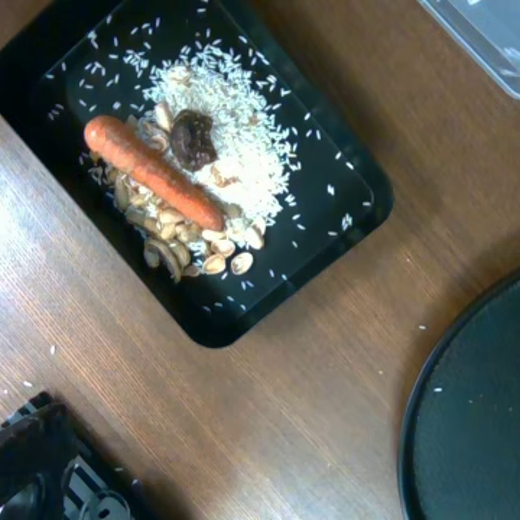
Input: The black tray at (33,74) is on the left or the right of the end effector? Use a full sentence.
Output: In this image, the black tray at (33,74) sits on the gripper's left.
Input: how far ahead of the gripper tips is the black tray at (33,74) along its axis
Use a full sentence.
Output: In the gripper's forward direction, the gap from the tips to the black tray at (33,74) measures 31.9 cm.
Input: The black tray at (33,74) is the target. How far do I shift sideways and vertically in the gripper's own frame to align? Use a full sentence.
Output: The alignment correction needed for the black tray at (33,74) in the gripper frame is 21.3 cm to the left and 4.3 cm up.
